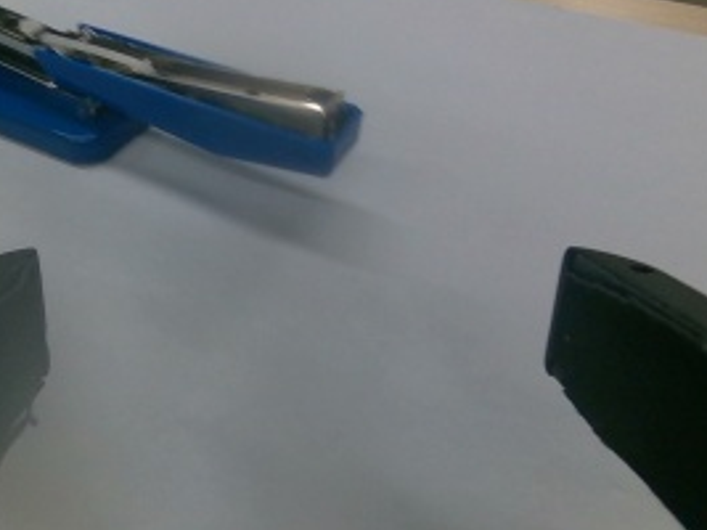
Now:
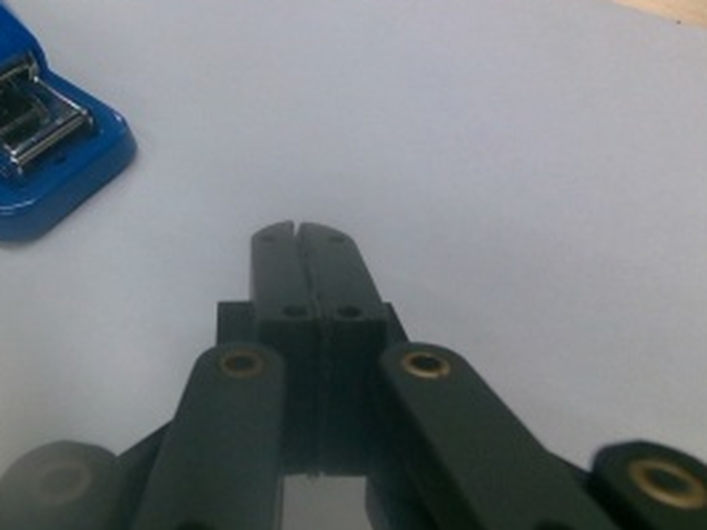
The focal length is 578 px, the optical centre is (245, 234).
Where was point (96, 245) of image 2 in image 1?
[148, 165]
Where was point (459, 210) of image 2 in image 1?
[405, 134]
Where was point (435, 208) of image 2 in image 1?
[388, 133]
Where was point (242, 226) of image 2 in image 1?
hidden
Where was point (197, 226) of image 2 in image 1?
hidden
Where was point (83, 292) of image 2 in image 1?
[143, 192]
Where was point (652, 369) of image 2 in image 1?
[543, 215]
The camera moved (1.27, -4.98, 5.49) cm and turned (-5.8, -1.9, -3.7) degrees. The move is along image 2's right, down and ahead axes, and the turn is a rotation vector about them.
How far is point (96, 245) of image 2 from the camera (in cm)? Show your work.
In image 1: (148, 165)
Lens distortion: small
Without the rotation = (148, 165) rotated by (5.8, 1.9, 3.7) degrees = (173, 100)
Shift in y = 100 - 245 = -145 px
Pixels from centre = 100 - 234 = -134 px
Depth = (focal length * move down - pixels from centre * move ahead) / shift = (578 * (-4.98) - (-134) * 5.49) / (-145) = (-2878.44 - (-735.66)) / (-145) = -2142.78 / (-145) = 14.8 cm
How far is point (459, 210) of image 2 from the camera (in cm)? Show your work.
In image 1: (405, 134)
Lens distortion: small
Without the rotation = (405, 134) rotated by (5.8, 1.9, 3.7) degrees = (438, 83)
Shift in y = 83 - 210 = -127 px
Pixels from centre = 83 - 234 = -151 px
Depth = (focal length * move down - pixels from centre * move ahead) / shift = (578 * (-4.98) - (-151) * 5.49) / (-127) = (-2878.44 - (-828.99)) / (-127) = -2049.45 / (-127) = 16.1 cm
